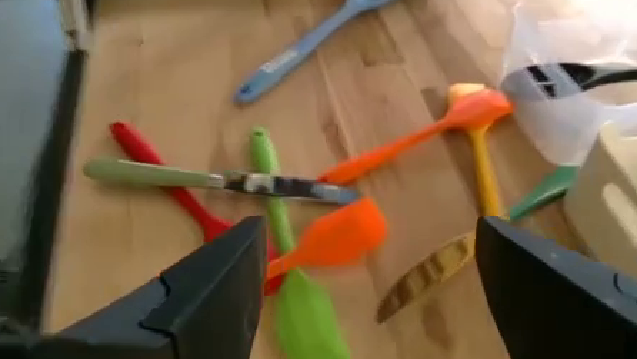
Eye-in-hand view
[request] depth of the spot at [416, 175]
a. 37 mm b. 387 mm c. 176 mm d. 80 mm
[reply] b
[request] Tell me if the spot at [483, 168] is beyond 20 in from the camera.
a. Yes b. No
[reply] b
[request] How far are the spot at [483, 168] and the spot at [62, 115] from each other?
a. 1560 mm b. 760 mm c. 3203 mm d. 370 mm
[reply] d
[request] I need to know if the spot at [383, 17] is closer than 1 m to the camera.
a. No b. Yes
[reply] b
